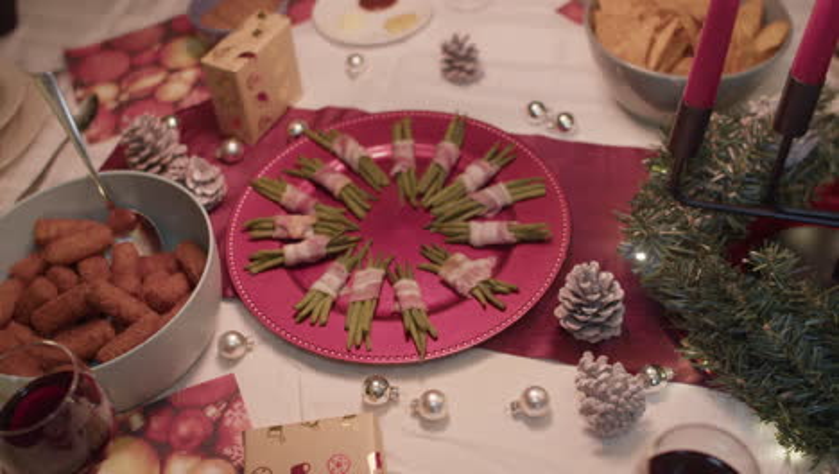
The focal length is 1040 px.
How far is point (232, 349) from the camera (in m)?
0.945
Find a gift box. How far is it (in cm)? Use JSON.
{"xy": [253, 76], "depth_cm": 109.5}
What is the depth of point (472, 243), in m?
1.004
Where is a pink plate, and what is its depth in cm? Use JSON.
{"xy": [404, 245], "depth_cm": 101.9}
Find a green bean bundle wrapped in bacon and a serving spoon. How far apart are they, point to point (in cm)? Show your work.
Green bean bundle wrapped in bacon: pixel (490, 200), depth ~ 103.2 cm
Serving spoon: pixel (115, 212), depth ~ 101.4 cm
Gap across the image ~ 36.7 cm
Depth gap = 103.2 - 101.4 = 1.8 cm
Total distance = sqrt(gap across the image**2 + depth gap**2) = sqrt(36.7**2 + 1.8**2) = 36.7 cm
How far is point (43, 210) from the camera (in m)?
0.996
